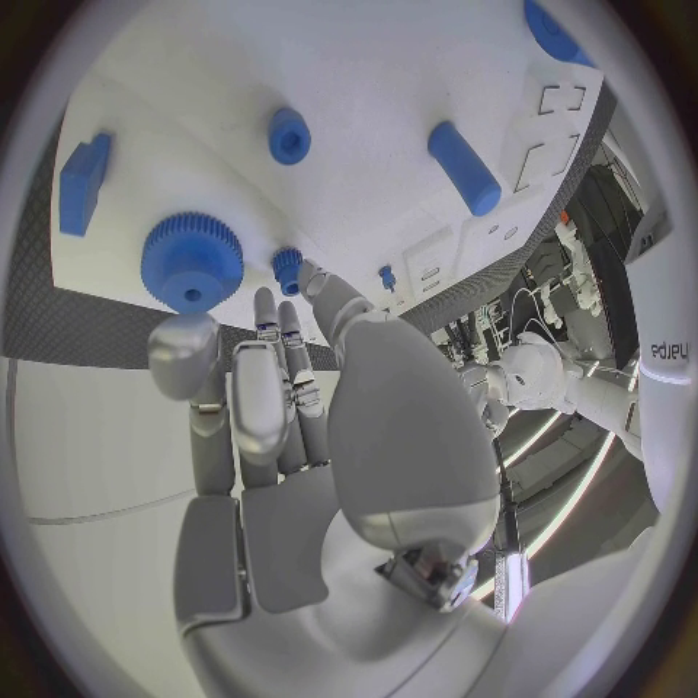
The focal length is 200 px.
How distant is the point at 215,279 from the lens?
90mm

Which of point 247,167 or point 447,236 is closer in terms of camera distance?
point 247,167

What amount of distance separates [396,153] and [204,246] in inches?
4.07

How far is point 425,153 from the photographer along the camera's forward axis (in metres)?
0.08

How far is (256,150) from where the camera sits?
6.2 cm

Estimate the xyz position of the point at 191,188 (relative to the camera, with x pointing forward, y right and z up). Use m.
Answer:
(0.061, -0.068, 0.058)

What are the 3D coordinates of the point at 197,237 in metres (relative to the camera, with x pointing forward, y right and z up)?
(0.073, -0.070, 0.043)

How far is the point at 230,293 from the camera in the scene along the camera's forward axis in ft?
0.37

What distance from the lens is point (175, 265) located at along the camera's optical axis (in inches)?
2.84

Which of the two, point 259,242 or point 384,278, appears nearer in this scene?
point 259,242

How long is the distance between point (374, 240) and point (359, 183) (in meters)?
0.05

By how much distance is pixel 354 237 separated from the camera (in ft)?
0.45

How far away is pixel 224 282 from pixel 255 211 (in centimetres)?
3.9

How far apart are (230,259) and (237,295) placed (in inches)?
2.19

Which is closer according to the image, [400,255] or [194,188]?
[194,188]

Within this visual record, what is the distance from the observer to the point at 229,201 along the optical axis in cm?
7.7

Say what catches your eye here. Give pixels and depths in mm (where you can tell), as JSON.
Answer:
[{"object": "small blue peg", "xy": [290, 134], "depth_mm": 44}, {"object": "blue gear", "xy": [192, 262], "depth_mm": 77}, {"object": "blue cylinder", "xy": [466, 166], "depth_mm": 60}, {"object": "board", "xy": [364, 74]}]

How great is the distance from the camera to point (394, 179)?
0.10m
